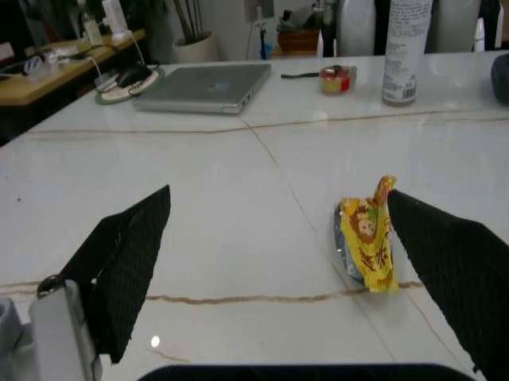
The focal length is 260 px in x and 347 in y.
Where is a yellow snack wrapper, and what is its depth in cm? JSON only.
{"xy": [366, 239], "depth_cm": 26.1}
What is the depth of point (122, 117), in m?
0.657
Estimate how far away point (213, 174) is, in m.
0.418
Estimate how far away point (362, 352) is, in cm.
21.3
